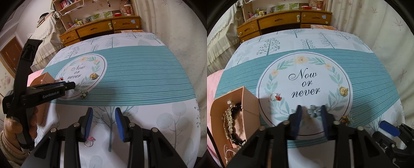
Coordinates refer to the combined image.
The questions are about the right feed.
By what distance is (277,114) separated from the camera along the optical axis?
122 millimetres

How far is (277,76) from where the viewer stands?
16.1cm

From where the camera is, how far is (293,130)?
2.83 inches

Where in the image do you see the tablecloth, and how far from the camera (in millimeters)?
(368, 67), 200 millimeters

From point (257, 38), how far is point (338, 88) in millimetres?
408

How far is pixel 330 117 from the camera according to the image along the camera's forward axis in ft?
0.297

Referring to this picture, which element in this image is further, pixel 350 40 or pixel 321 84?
pixel 350 40

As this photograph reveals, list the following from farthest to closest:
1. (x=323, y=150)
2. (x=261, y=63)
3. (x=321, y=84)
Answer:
(x=261, y=63) → (x=321, y=84) → (x=323, y=150)

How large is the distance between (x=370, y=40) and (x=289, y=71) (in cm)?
53.6

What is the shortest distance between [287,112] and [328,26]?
0.898 m

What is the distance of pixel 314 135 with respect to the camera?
10.9 centimetres

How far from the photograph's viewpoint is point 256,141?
0.161 feet

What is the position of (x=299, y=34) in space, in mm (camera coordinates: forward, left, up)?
(270, 45, 219)

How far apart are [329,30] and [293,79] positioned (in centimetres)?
34.7

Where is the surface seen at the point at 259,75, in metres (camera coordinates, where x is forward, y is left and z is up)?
(0.160, 0.121, 0.029)

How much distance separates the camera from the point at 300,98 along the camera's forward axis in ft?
0.458

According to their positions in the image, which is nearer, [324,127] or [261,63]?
[324,127]

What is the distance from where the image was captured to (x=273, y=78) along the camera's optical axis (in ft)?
0.516
